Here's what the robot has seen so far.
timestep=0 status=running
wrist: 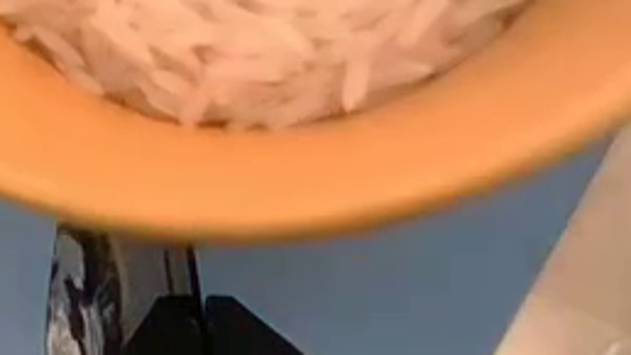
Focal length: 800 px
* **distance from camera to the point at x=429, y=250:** 15.6 centimeters
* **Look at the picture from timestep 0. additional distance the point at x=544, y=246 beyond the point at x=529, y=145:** 9.8 centimeters
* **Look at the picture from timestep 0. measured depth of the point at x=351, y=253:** 15.6 centimeters
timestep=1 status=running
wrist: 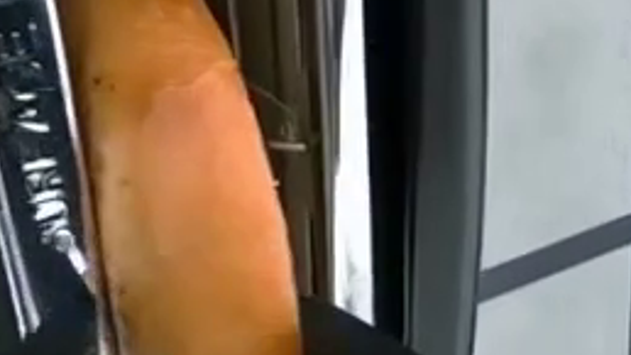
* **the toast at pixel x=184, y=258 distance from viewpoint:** 9.4 centimeters
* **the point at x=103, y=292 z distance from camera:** 10.5 centimeters
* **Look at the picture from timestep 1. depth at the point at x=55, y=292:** 10.6 centimeters
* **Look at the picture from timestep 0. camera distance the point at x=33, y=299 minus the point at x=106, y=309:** 4.0 centimeters
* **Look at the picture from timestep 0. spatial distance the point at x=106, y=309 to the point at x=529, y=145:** 7.7 centimeters
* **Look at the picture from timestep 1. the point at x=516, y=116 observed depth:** 140.5 centimeters
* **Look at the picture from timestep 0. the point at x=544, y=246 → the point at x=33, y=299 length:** 9.9 centimeters
